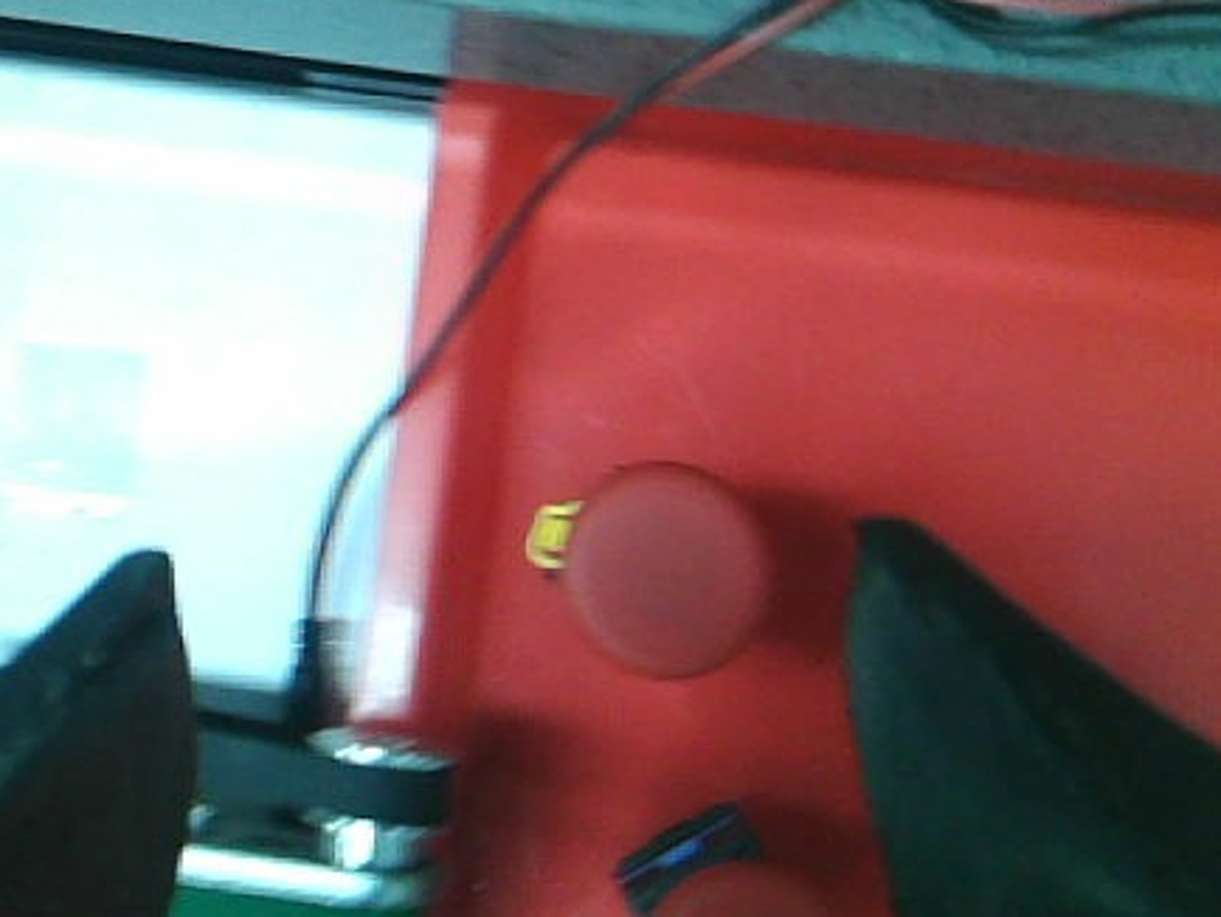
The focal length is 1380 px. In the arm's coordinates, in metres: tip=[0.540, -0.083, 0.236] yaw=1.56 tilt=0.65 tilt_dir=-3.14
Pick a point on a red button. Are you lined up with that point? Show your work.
Red button: pixel (668, 566)
Going straight down, the gripper lands at: (544, 668)
Offset right in the picture ≈ 0.023 m
Offset up in the picture ≈ 0.016 m
Picture right, in the arm's axes = (cos(yaw), sin(yaw)) = (cos(1.56), sin(1.56)) = (0.011, 1.000)
Picture up, in the arm's axes = (-sin(yaw), cos(yaw)) = (-1.000, 0.011)
Move = offset right * picture right + offset up * picture up = 0.023 * (0.011, 1.000) + 0.016 * (-1.000, 0.011) = (-0.016, 0.023) m
New position = tip + move = (0.540, -0.083) + (-0.016, 0.023) = (0.524, -0.060) m
Distance to move = sqrt((-0.016)^2 + 0.023^2) = 0.028 m
Lined up (within 0.02 m)? 0.028 >= 0.02, so no
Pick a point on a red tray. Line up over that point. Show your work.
Red tray: pixel (966, 386)
Going straight down, the gripper lands at: (544, 668)
Offset right in the picture ≈ 0.099 m
Offset up in the picture ≈ 0.061 m
Picture right, in the arm's axes = (cos(yaw), sin(yaw)) = (cos(1.56), sin(1.56)) = (0.011, 1.000)
Picture up, in the arm's axes = (-sin(yaw), cos(yaw)) = (-1.000, 0.011)
Move = offset right * picture right + offset up * picture up = 0.099 * (0.011, 1.000) + 0.061 * (-1.000, 0.011) = (-0.060, 0.100) m
New position = tip + move = (0.540, -0.083) + (-0.060, 0.100) = (0.480, 0.017) m
Distance to move = sqrt((-0.060)^2 + 0.100^2) = 0.117 m
Already lined up (within 0.02 m)? 0.117 >= 0.02, so no
